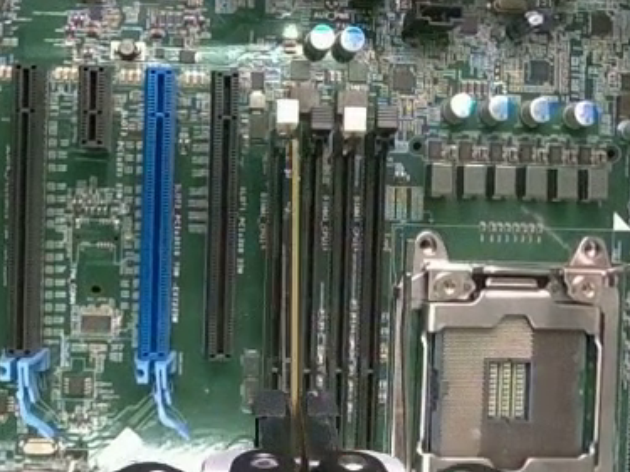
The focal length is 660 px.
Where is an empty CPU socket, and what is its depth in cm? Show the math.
Location: (506, 378)
Opposite edges: (424, 358), (617, 366)
Size in pixels = √((617 - 424)² + (366 - 358)²) = 193 px
Physical size ≈ 6.6 cm
Distance from the camera = focal length × physical size / size in pixels = 660 × 6.6 / 193 = 22.6 cm
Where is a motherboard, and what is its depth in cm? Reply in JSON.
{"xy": [106, 0], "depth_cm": 21.1}
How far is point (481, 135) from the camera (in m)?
0.22
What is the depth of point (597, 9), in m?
0.22
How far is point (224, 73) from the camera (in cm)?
20.2
